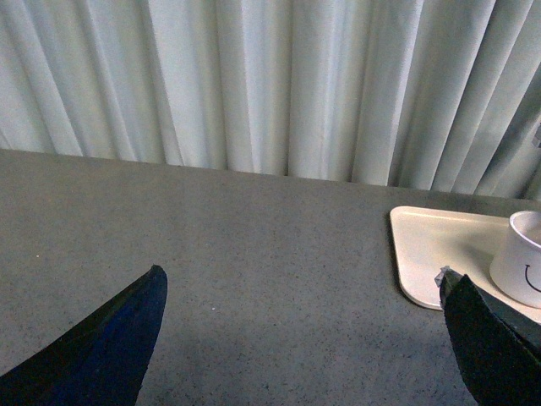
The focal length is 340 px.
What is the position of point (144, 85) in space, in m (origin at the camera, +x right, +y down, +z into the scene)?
(-0.247, -0.240, 0.660)

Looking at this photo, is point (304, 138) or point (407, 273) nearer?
point (407, 273)

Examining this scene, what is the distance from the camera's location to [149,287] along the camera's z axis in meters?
0.087

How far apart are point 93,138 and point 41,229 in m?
0.302

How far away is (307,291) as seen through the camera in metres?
0.431

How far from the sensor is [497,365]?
77 mm

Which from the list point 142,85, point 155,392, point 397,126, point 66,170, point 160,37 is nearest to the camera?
point 155,392

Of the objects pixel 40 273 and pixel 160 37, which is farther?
pixel 160 37

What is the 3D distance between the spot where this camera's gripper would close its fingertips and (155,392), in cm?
28.7

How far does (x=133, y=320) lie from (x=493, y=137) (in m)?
0.674

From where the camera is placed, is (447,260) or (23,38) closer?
(447,260)

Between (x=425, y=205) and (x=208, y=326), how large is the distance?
462 mm

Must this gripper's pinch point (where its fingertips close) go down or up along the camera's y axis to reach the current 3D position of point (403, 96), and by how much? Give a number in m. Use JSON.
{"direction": "up", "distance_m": 0.212}

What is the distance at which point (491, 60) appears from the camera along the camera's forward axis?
0.509 meters

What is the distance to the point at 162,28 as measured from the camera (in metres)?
0.559

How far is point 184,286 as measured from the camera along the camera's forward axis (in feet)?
1.425

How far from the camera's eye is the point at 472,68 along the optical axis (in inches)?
20.83

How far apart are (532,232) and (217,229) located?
0.434 metres

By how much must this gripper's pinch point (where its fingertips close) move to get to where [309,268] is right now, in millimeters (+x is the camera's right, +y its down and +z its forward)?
(46, 63, 369)

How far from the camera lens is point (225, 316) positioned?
394 mm

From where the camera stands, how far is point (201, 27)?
23.06 inches

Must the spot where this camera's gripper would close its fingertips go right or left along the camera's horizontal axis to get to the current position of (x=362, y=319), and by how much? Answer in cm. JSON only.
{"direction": "right", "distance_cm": 9.9}

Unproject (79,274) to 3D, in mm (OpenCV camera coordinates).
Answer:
(-257, 89, 450)

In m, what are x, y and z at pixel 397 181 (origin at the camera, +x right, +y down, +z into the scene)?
(0.272, -0.057, 0.720)

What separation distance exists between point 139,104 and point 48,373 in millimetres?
713

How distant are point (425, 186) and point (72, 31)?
739 millimetres

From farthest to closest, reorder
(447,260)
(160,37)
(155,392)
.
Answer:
(160,37) → (447,260) → (155,392)
